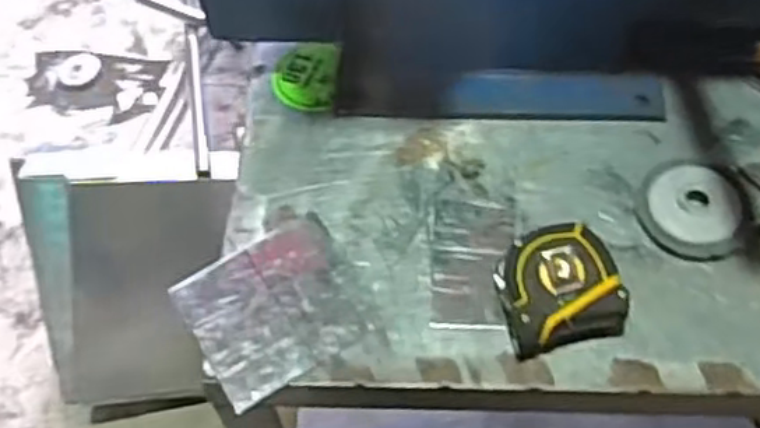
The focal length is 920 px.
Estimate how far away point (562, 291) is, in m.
0.557
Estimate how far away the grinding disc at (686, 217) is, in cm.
62.5
